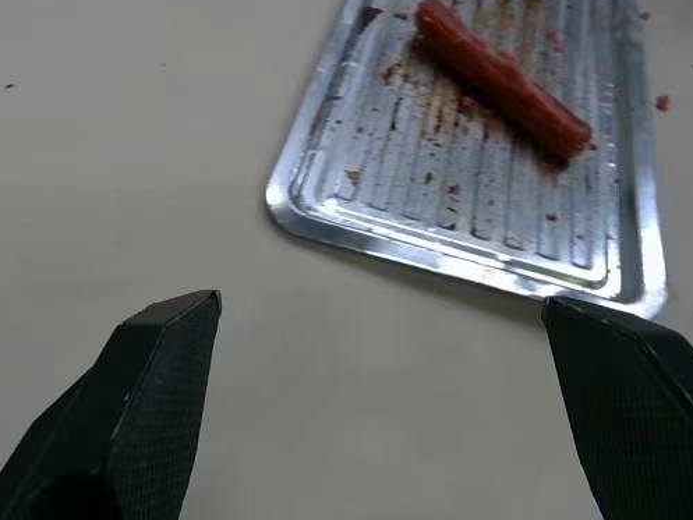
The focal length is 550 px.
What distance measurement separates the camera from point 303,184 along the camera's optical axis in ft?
0.625

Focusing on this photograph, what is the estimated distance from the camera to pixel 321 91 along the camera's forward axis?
214 millimetres

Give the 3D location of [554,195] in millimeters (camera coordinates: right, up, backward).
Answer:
(81, 25, -215)

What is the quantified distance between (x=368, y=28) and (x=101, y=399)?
0.216 meters

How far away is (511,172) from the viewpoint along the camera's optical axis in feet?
0.710

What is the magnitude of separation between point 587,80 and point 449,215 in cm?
11.7

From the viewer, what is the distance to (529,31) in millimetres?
266

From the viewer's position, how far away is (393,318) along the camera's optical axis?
0.566 feet

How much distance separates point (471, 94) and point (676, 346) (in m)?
0.183

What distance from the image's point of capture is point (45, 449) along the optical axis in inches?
2.26

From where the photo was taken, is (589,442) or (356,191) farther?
(356,191)

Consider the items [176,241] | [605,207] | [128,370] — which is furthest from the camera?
[605,207]

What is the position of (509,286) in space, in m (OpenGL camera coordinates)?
(0.055, -0.009, -0.186)

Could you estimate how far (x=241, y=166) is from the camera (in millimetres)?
191

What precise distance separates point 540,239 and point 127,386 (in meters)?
0.170

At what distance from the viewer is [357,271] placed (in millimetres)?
179

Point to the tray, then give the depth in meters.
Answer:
(601, 239), 0.208 meters
